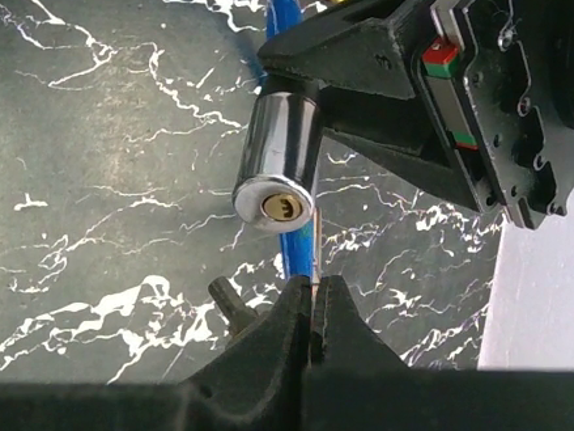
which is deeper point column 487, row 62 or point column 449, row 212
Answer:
point column 449, row 212
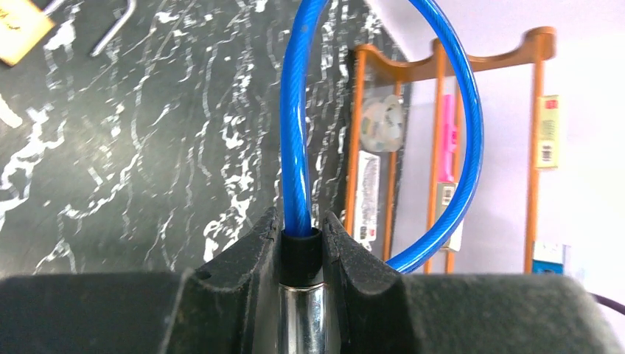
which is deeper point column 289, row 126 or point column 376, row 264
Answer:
point column 289, row 126
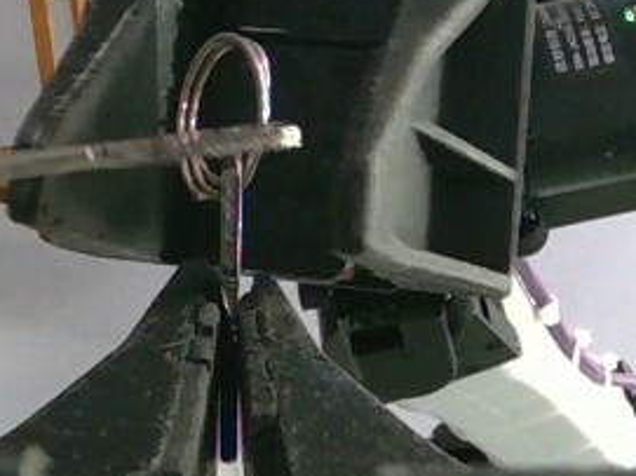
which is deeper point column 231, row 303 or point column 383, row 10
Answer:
point column 383, row 10
